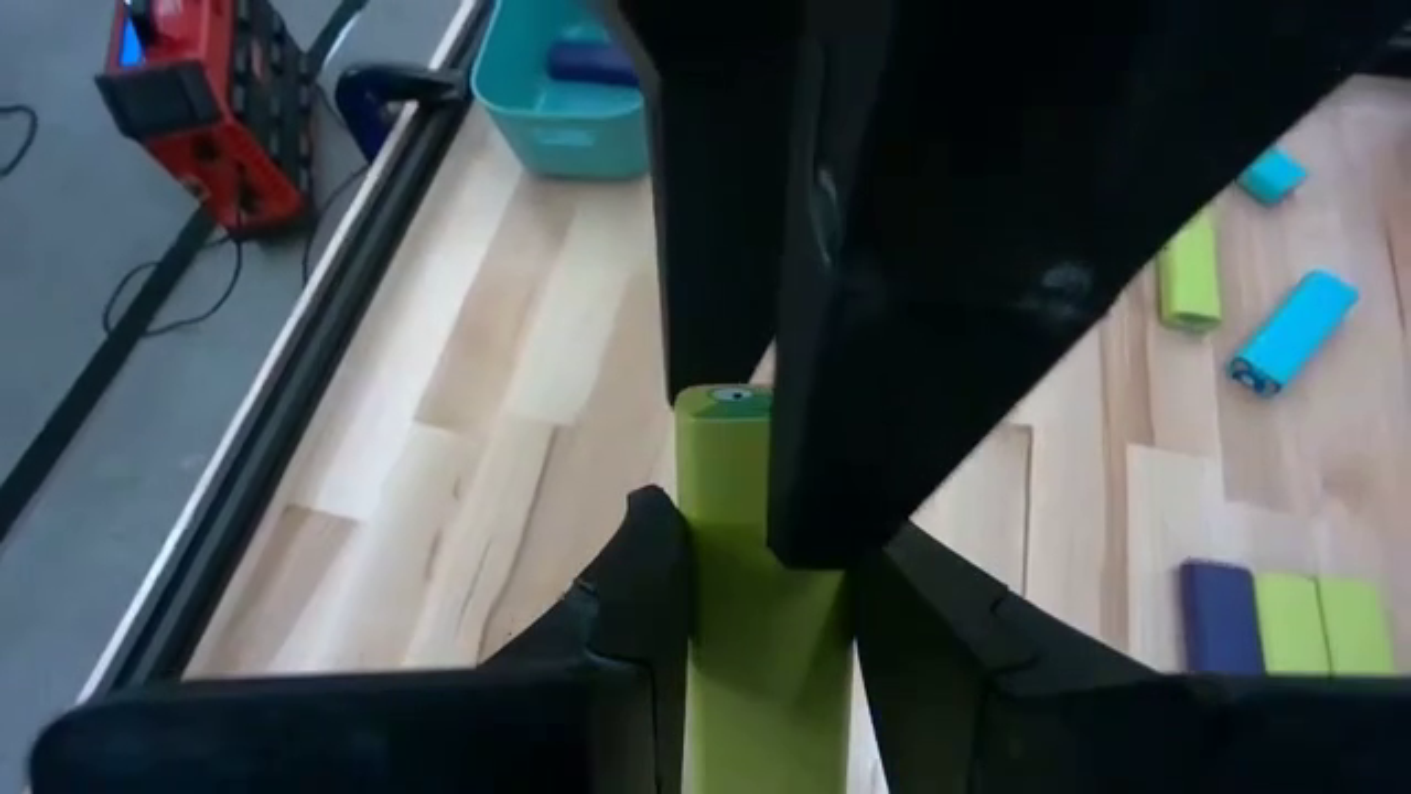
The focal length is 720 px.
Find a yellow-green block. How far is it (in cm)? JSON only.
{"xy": [1286, 592], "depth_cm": 29.7}
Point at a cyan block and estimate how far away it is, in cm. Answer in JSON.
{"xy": [1282, 168], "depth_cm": 39.6}
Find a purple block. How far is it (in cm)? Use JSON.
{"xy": [1218, 585], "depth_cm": 30.0}
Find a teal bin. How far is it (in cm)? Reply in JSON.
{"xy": [569, 124], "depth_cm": 38.4}
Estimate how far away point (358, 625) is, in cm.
32.3
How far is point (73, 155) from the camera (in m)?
1.643
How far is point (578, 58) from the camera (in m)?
0.456
